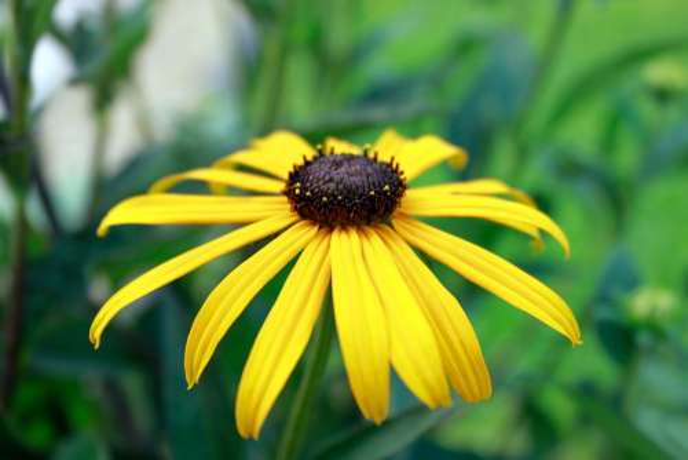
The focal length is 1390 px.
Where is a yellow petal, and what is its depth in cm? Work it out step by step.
Location: (183, 269)
Opposite edges: (90, 332), (291, 214)
Size in the image = sqrt((291 - 90)^2 + (332 - 214)^2) = 233 px
True size: about 3.5 cm
Depth = focal length * true size / size in the image = 1390 * 3.5 / 233 = 20.9 cm
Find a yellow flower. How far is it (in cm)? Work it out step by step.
Location: (351, 255)
Opposite edges: (99, 230), (566, 305)
Size in the image = sqrt((566 - 99)^2 + (305 - 230)^2) = 473 px
True size: about 7.0 cm
Depth = focal length * true size / size in the image = 1390 * 7.0 / 473 = 20.6 cm
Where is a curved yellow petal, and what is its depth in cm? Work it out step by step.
Location: (282, 335)
Opposite edges: (241, 434), (326, 230)
Size in the image = sqrt((326 - 241)^2 + (434 - 230)^2) = 221 px
True size: about 3.1 cm
Depth = focal length * true size / size in the image = 1390 * 3.1 / 221 = 19.5 cm
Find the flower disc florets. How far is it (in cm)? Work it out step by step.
Location: (346, 189)
Opposite edges: (285, 190), (405, 187)
Size in the image = sqrt((405 - 285)^2 + (190 - 187)^2) = 120 px
True size: about 1.9 cm
Depth = focal length * true size / size in the image = 1390 * 1.9 / 120 = 22.0 cm
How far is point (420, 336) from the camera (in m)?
0.190
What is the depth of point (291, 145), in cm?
25.6
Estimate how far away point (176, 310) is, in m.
0.266
